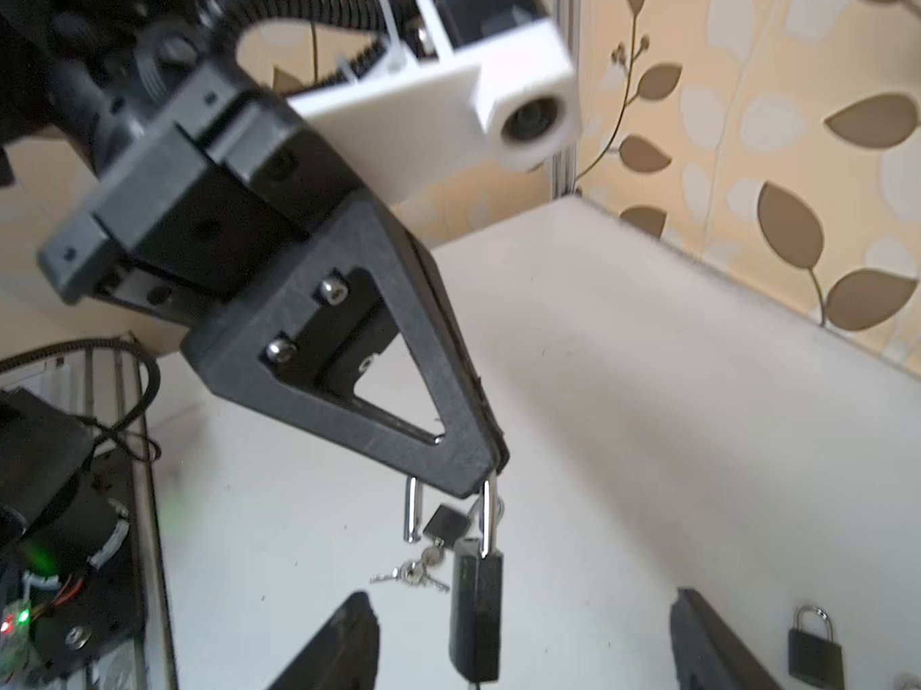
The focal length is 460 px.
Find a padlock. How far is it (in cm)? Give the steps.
Location: (814, 653)
Edges: (789, 649), (841, 649)
Size in the image = 841 - 789 = 52 px
Actual size: about 3.5 cm
Depth = focal length * actual size / size in the image = 460 * 3.5 / 52 = 31.0 cm
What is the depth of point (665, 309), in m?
0.61
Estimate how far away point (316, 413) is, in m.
0.12
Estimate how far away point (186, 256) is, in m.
0.11
